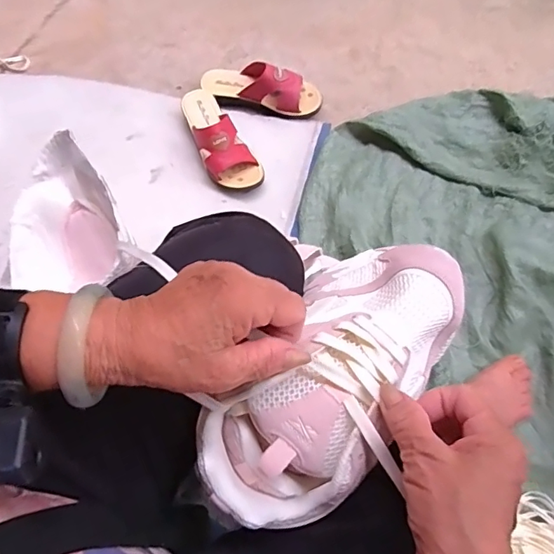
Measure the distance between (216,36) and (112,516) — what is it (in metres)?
0.97

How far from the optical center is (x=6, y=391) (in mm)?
252

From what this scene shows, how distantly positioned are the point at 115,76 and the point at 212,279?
904 mm

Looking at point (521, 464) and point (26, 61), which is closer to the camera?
point (521, 464)

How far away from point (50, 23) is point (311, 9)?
558mm

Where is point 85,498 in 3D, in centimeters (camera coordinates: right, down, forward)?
(-12.0, 13.8, 30.9)

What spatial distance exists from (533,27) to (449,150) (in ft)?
1.24

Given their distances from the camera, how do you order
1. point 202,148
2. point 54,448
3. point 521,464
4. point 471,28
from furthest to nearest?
1. point 471,28
2. point 202,148
3. point 54,448
4. point 521,464

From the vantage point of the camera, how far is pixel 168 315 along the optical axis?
261 mm

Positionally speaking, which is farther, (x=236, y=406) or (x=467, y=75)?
(x=467, y=75)

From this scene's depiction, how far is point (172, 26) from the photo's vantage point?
3.425 feet

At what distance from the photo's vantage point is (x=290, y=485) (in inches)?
12.80

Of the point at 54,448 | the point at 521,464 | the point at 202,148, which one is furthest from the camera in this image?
the point at 202,148

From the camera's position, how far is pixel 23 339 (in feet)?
0.81

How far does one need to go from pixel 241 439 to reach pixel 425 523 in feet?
0.41

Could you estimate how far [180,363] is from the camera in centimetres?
25.5

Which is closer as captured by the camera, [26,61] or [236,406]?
[236,406]

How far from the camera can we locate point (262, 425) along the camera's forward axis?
31.2cm

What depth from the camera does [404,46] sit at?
3.289 ft

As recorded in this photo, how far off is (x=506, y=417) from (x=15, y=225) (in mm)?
689

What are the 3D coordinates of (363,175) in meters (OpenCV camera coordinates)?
(0.155, -0.181, 0.887)

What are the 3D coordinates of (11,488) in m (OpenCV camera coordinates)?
(-0.161, 0.128, 0.301)

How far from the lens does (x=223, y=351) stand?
26.3 cm
